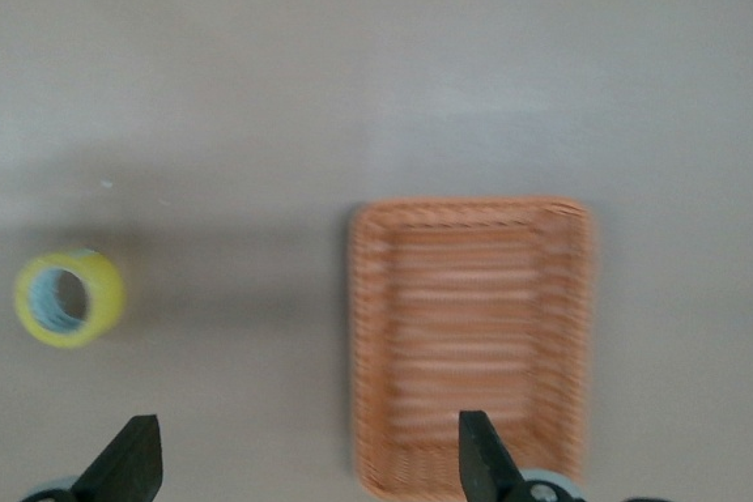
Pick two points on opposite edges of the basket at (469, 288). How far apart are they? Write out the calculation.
Actual size ~ 24.4 cm
Opposite edges: (353, 349), (587, 349)
Size in the image = 587 - 353 = 234 px
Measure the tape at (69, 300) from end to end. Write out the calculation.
Actual size ~ 10.7 cm
Opposite edges: (64, 253), (75, 346)
Size in the image = sqrt((75 - 64)**2 + (346 - 253)**2) = 94 px
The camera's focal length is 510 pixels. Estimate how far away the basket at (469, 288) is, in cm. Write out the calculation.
Depth = focal length * actual size / size in the image = 510 * 24.4 / 234 = 53.2 cm
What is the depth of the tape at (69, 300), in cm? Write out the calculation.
Depth = focal length * actual size / size in the image = 510 * 10.7 / 94 = 58.1 cm
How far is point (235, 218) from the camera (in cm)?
59.5
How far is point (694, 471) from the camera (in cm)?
59.9
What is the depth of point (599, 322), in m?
0.58
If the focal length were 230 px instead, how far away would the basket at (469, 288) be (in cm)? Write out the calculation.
Depth = focal length * actual size / size in the image = 230 * 24.4 / 234 = 24.0 cm
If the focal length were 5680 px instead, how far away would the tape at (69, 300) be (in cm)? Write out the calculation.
Depth = focal length * actual size / size in the image = 5680 * 10.7 / 94 = 646.6 cm
